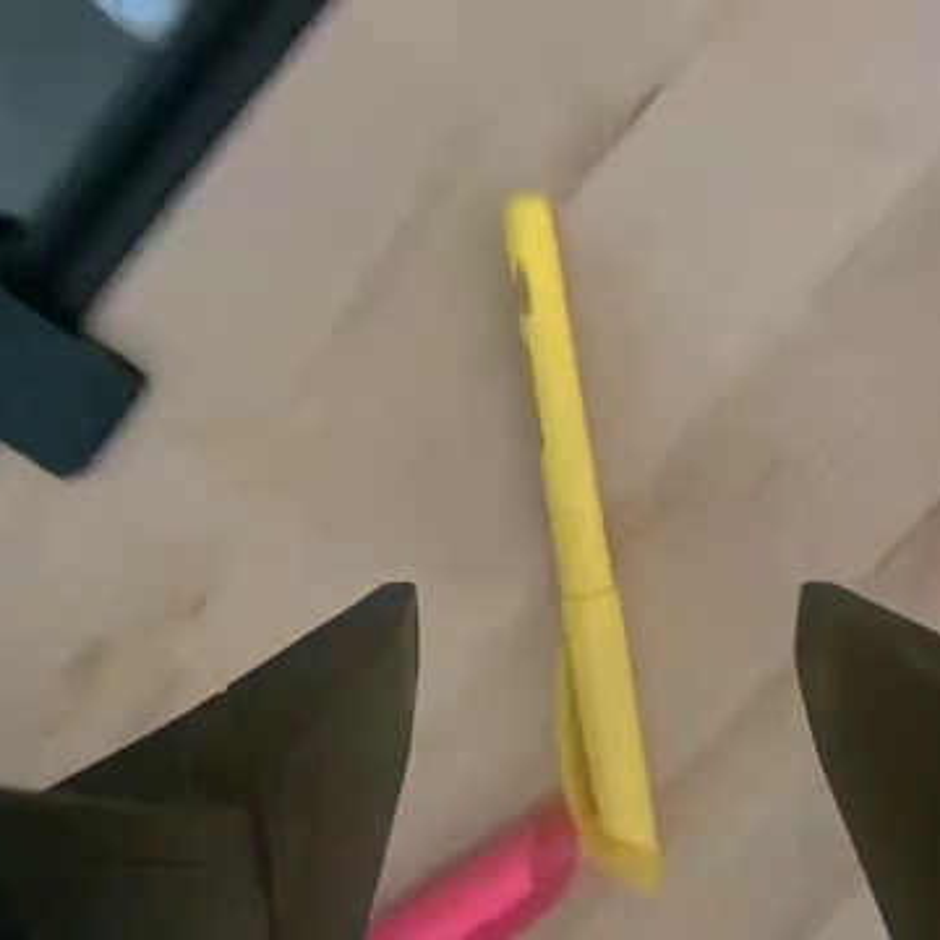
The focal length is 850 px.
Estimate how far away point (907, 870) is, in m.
0.081
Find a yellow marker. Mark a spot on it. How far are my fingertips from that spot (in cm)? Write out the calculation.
Where the fingertips would meet: pixel (614, 619), depth ≈ 10.9 cm
Yellow marker: pixel (601, 745), depth ≈ 16.5 cm
Forward = object depth − fingertip depth = 16.5 − 10.9 = 5.6 cm
Right of the fingertips ≈ 0.3 cm
Down from the fingertips ≈ 3.4 cm
Total distance = √(forward² + right² + down²) = √(5.6² + 0.3² + 3.4²) = 6.6 cm
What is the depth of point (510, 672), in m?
0.173
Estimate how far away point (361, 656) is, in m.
0.080
